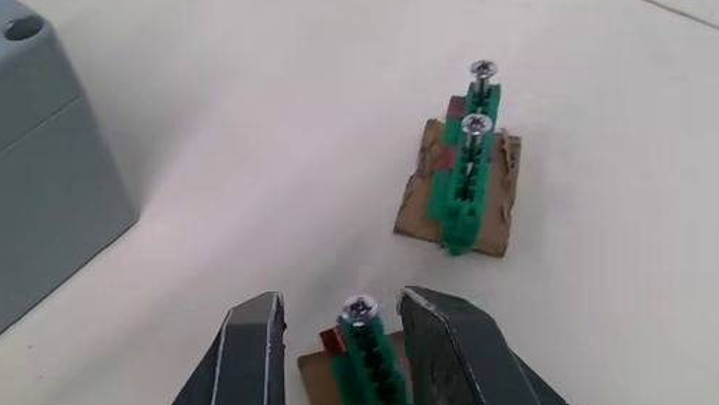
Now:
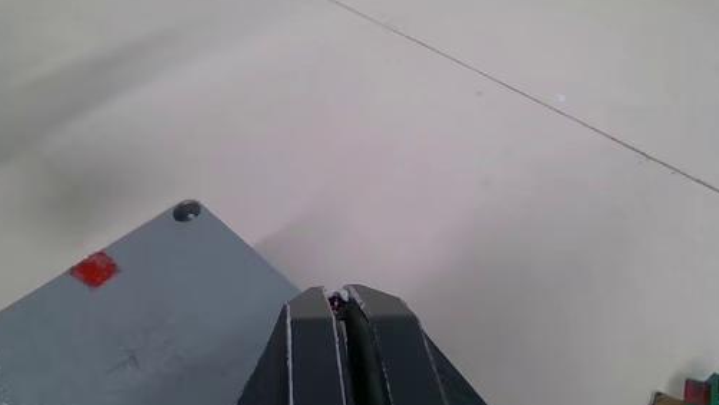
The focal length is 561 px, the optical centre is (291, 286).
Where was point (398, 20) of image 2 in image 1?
out of view
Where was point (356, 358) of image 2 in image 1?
on the gripper
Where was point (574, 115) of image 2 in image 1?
out of view
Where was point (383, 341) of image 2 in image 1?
on the gripper
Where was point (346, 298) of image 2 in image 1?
on the gripper
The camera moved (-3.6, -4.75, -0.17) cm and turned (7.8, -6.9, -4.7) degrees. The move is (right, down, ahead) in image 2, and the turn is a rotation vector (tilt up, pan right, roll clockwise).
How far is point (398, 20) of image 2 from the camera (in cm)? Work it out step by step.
In image 1: out of view, so can't triangulate
Depth ≈ 32.1 cm
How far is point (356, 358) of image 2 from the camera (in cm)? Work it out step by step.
In image 1: it moves with the camera, so can't triangulate
Depth ≈ 7.4 cm
